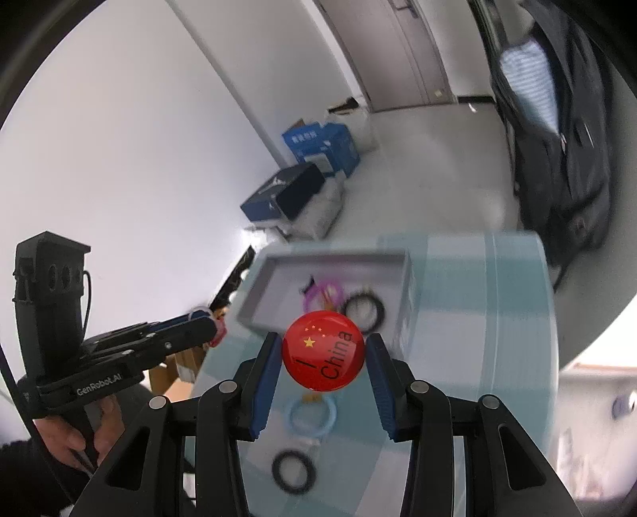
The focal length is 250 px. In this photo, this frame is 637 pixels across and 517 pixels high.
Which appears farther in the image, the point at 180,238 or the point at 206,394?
the point at 180,238

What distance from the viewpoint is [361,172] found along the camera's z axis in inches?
51.75

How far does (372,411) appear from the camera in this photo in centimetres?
20.4

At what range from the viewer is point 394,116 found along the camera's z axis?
174.4 centimetres

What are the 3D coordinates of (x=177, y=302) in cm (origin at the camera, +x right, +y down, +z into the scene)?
(-62.8, 11.7, 90.2)

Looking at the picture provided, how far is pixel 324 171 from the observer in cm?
133.4

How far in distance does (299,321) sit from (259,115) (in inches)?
54.75

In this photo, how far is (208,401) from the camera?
0.066 m

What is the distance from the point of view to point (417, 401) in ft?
0.223

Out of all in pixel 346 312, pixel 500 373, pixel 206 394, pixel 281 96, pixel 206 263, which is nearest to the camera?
pixel 206 394

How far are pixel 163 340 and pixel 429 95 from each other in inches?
97.15

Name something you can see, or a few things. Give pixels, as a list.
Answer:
- pink ring (325,294)

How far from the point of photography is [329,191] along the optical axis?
1.103 metres

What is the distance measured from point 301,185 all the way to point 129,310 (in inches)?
35.68

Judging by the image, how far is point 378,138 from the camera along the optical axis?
154.7cm

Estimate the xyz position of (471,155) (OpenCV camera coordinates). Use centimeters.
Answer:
(78.3, -64.3, 102.9)

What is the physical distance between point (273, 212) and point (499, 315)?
3.120 feet

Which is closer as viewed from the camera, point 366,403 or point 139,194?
point 366,403
